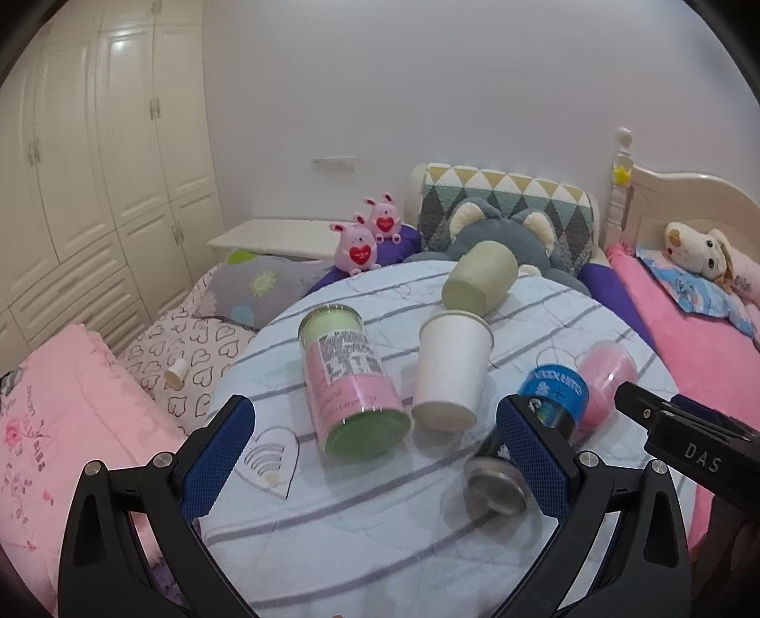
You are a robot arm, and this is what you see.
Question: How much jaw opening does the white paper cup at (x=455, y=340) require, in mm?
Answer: About 56 mm.

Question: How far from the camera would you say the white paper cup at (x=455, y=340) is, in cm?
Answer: About 23.2 cm from the camera.

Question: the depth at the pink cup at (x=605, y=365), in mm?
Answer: Approximately 193 mm.

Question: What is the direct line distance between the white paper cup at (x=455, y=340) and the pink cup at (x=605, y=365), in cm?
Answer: 14.3 cm or so.

